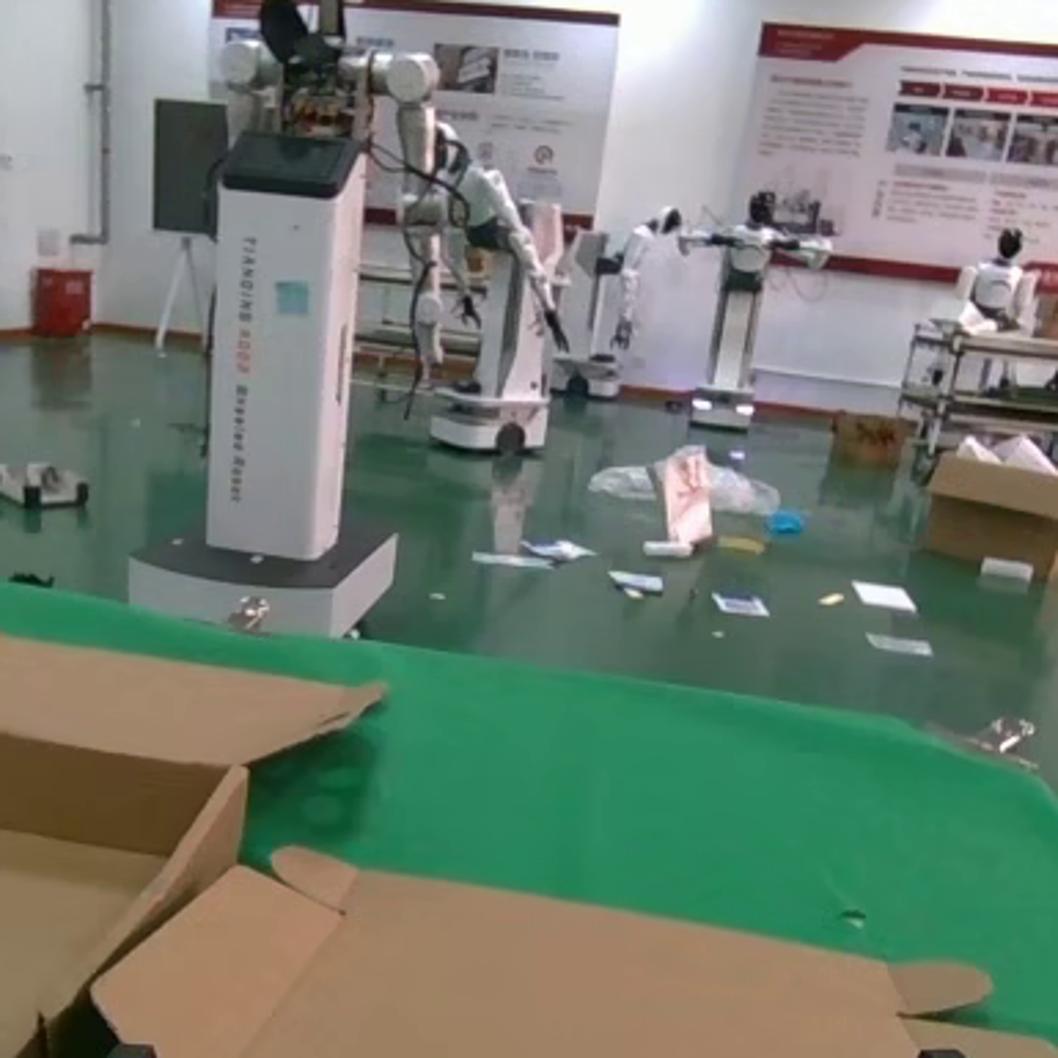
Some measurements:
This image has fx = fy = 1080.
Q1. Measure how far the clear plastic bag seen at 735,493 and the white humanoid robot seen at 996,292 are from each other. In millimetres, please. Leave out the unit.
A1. 2334

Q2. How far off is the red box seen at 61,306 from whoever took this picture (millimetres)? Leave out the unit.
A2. 6890

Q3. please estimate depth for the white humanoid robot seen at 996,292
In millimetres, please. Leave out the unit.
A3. 5914

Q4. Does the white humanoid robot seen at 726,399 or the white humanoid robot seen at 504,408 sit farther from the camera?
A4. white humanoid robot seen at 726,399

